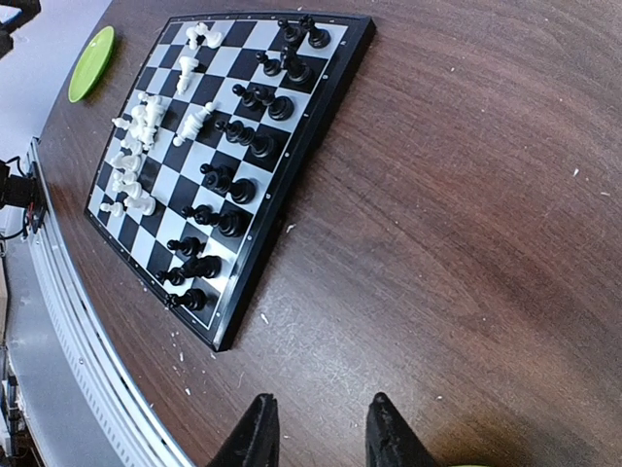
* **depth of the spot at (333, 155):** 22.7cm.
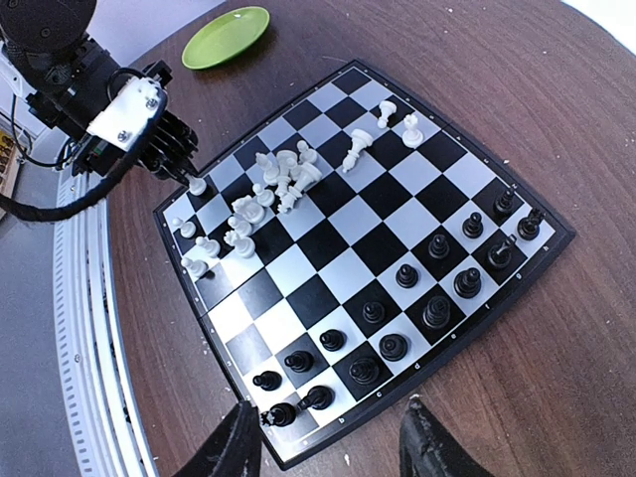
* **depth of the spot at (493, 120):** 27.9cm.
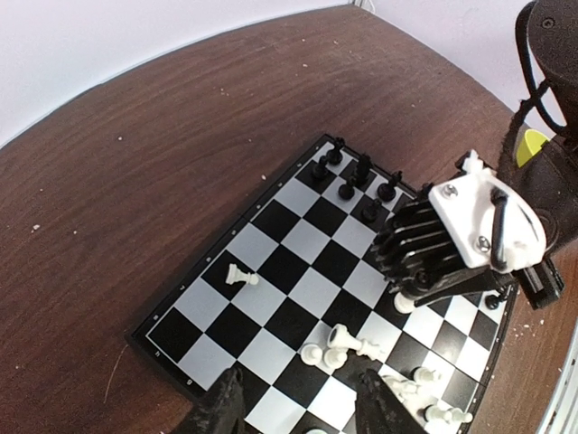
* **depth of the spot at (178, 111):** 33.4cm.
